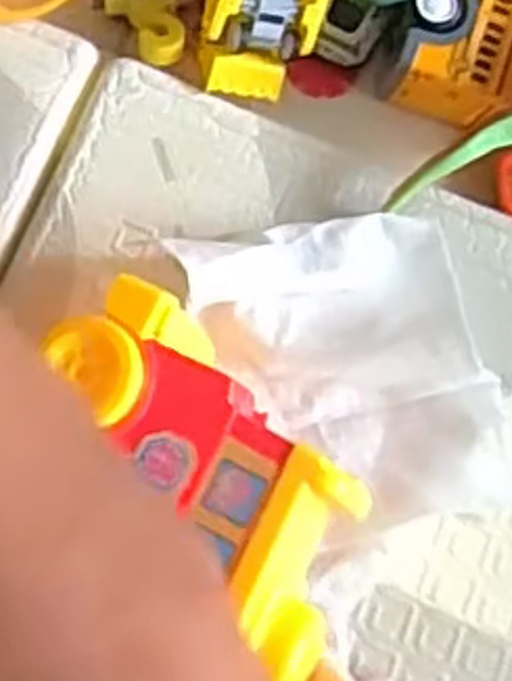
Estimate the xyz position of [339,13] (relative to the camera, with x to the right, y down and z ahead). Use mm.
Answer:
(34, -130, 466)

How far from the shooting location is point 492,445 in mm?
432

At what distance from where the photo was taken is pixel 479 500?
1.405ft

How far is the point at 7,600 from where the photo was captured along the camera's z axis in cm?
18.7

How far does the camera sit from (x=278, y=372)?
43.9cm

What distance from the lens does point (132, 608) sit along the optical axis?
7.58 inches

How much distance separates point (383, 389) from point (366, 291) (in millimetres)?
36

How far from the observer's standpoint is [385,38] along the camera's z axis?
474 millimetres

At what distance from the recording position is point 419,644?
0.440 metres

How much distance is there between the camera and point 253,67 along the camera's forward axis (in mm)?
456

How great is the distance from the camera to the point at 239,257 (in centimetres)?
40.8

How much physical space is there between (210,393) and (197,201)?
0.349ft

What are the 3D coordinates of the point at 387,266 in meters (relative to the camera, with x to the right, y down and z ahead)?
(0.048, -0.027, 0.438)

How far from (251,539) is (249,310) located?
4.04 inches

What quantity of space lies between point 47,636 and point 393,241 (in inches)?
10.96

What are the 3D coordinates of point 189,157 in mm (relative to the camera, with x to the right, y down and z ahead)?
(-26, -70, 453)
